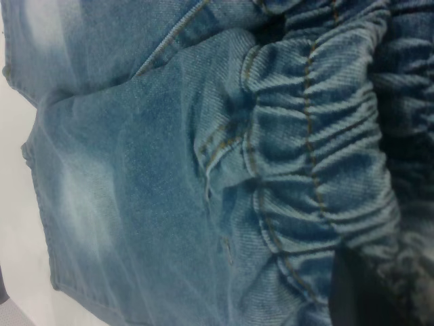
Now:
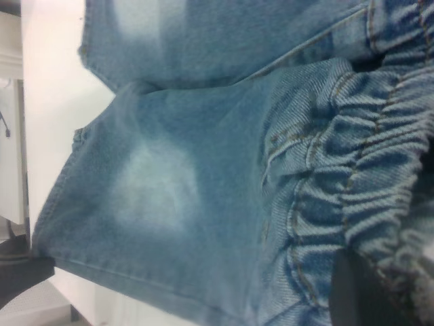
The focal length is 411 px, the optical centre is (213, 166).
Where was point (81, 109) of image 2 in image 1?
[15, 129]
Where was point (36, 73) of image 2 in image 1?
out of view
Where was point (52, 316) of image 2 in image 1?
out of view
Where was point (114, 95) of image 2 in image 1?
[37, 110]
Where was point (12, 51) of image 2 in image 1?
out of view
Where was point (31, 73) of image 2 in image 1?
out of view
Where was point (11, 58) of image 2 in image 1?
out of view
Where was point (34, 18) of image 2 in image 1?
out of view
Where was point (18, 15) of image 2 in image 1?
out of view
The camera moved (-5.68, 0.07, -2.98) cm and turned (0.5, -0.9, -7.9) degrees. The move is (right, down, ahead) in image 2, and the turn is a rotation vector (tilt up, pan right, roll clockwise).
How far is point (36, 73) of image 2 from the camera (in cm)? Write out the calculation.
Same point in image 1: out of view, so can't triangulate
Depth ≈ 78.3 cm
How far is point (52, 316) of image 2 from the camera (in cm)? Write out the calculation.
Same point in image 1: out of view, so can't triangulate
Depth ≈ 355.2 cm
